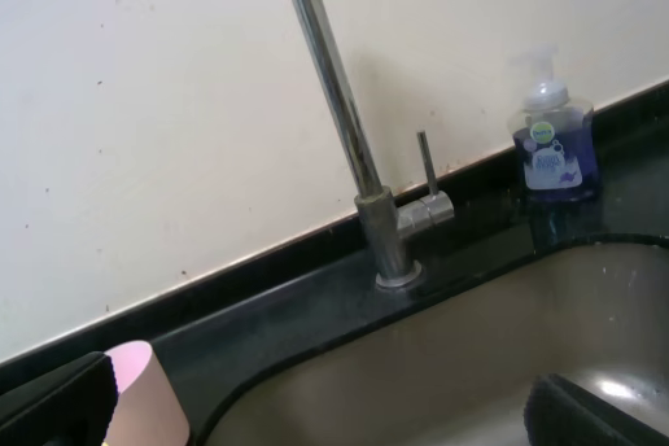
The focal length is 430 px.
Query: What depth would a depth sensor at the camera report for the pink cup near (148, 397) (millimetres)?
Result: 275 millimetres
Query: Is the pink cup near (148, 397) left or right of the robot hand?
Result: left
Query: Between the tall faucet near (354, 143) and the blue soap bottle near (552, 136), which sits closer to the tool tip?
Result: the tall faucet
